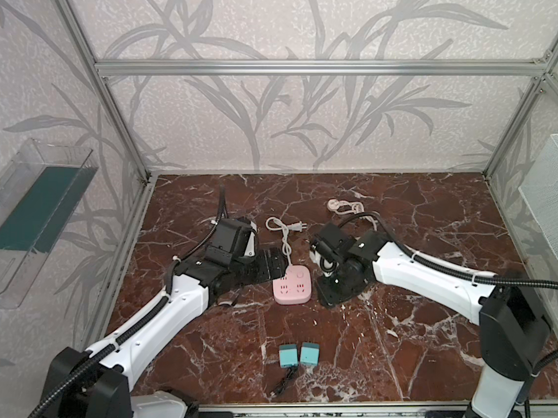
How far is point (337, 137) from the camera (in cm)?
118.3
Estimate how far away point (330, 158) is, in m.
1.250
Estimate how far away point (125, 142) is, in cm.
112.9
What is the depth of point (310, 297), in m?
0.943
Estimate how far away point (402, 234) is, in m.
1.081
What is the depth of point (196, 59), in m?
0.963
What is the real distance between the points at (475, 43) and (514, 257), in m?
0.602
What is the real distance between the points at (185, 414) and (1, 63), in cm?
74.4
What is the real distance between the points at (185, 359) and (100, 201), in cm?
51.2
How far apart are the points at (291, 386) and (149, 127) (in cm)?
85.7
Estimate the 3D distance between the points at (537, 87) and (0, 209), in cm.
130.2
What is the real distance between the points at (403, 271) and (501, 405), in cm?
28.1
